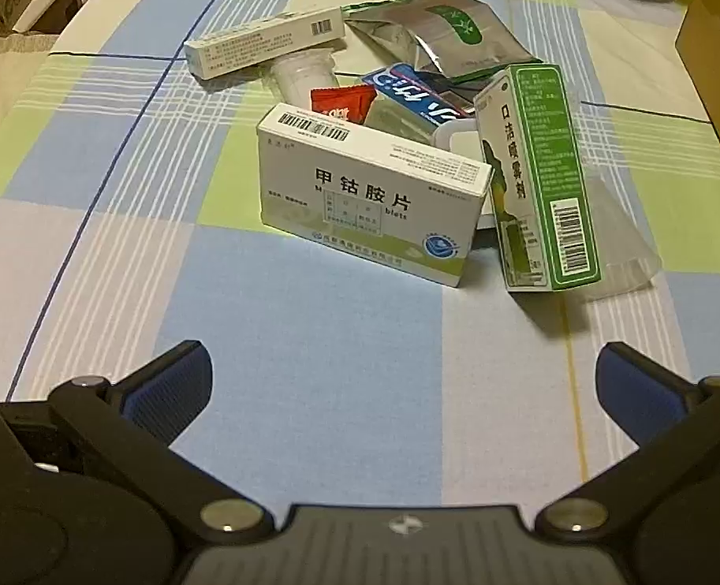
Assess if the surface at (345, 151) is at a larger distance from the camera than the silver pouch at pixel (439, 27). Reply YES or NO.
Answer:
NO
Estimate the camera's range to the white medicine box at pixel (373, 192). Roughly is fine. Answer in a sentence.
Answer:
I'd say 29cm.
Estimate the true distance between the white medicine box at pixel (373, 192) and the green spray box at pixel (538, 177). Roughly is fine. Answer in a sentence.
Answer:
That's roughly 8cm.
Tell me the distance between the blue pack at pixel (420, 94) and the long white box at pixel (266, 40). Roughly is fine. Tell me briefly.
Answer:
Around 13cm, point to point.
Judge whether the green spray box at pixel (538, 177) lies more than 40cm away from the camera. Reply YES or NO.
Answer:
NO
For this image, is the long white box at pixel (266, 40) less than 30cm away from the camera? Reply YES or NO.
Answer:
NO
